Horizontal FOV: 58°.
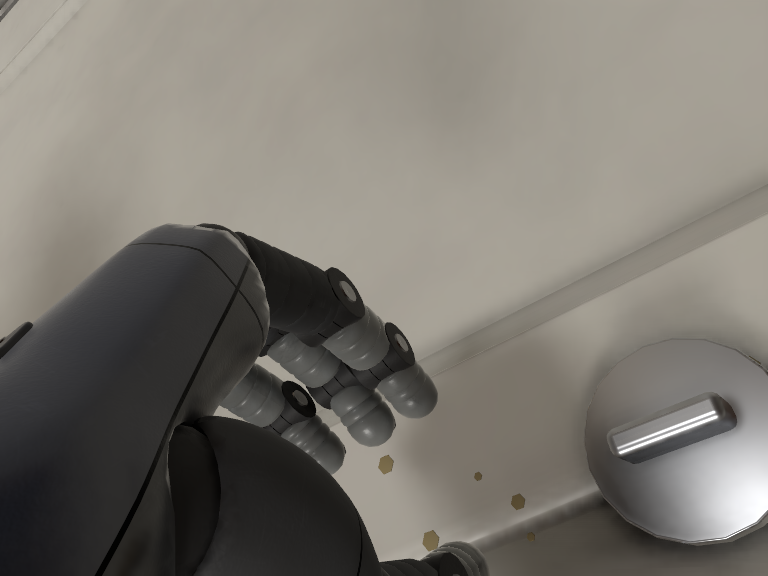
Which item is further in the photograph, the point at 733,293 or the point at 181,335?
the point at 733,293

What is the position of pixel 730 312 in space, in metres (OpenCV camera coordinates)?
(0.110, 0.008, 0.221)

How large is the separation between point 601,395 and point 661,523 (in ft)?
0.14

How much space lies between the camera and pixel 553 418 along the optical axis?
24.6 cm

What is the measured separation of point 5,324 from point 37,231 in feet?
0.27

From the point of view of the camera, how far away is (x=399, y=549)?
266mm

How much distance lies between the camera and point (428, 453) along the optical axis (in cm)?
27.3

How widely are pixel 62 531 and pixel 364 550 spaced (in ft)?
0.17

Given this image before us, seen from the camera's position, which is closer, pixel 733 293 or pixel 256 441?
pixel 256 441

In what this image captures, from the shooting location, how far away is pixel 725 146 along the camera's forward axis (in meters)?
0.25

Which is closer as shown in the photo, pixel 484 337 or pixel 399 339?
pixel 399 339

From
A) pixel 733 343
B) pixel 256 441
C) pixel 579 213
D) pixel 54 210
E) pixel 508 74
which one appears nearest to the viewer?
pixel 256 441

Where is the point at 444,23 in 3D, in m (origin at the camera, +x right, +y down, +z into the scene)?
(0.032, -0.138, 0.365)

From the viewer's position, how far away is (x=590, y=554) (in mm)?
223

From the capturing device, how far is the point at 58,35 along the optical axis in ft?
2.39

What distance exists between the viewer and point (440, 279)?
0.31 m

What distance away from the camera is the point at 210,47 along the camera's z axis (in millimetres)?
515

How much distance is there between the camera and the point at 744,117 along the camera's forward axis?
250 millimetres

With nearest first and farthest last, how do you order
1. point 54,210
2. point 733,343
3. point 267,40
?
1. point 733,343
2. point 267,40
3. point 54,210

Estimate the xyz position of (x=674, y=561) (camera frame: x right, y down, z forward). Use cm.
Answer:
(8.6, 8.1, 20.8)

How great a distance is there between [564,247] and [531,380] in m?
0.06

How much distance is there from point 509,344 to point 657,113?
0.11 metres

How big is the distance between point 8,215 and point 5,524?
2.180 feet
